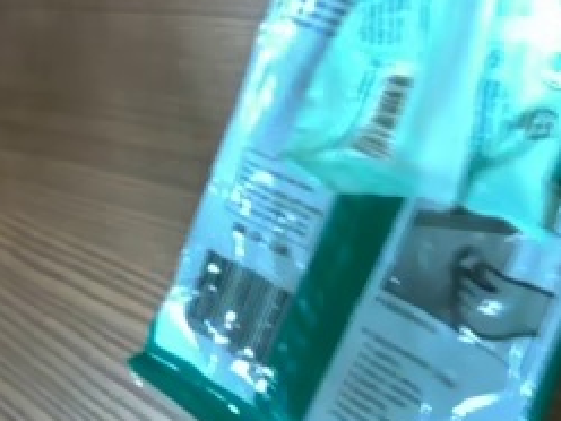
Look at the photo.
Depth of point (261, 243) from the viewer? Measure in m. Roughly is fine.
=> 0.24 metres
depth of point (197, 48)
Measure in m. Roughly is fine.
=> 0.28 metres
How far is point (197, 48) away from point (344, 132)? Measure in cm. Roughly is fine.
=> 10 centimetres
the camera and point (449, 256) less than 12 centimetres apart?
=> No
